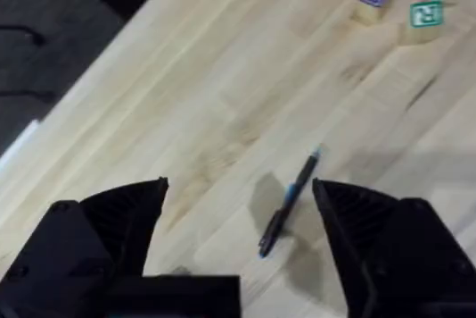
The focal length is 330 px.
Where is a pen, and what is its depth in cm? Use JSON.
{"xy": [288, 205], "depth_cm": 37.7}
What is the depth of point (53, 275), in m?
0.108
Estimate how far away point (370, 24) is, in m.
0.396
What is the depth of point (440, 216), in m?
0.329
